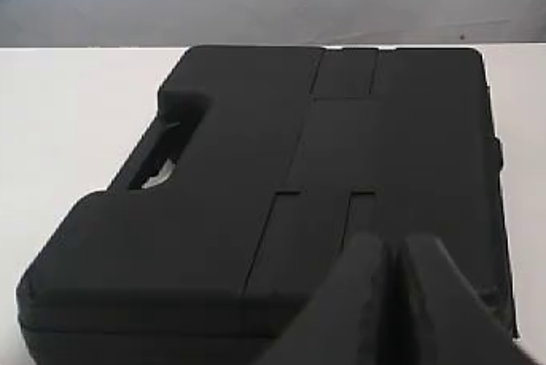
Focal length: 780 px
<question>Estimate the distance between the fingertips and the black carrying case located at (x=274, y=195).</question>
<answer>Roughly 11.1 inches</answer>
